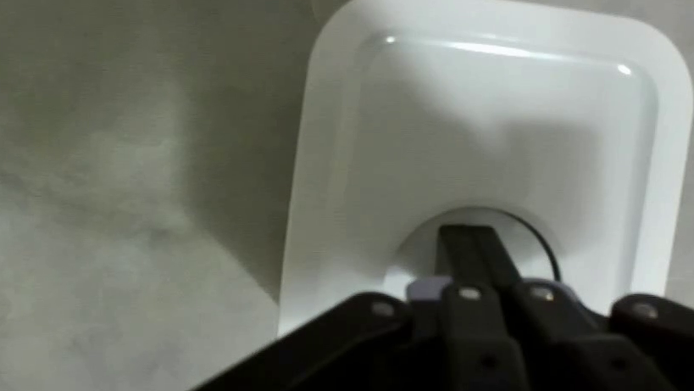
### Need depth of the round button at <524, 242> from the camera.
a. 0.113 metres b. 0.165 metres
b. 0.165 metres

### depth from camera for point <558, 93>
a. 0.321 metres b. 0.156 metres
b. 0.156 metres

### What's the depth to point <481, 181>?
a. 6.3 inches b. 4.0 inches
a. 6.3 inches

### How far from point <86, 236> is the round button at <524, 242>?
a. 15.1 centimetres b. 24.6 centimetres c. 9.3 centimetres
b. 24.6 centimetres

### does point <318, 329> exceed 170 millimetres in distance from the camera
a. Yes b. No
b. No

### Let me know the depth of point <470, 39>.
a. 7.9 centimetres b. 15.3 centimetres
b. 15.3 centimetres

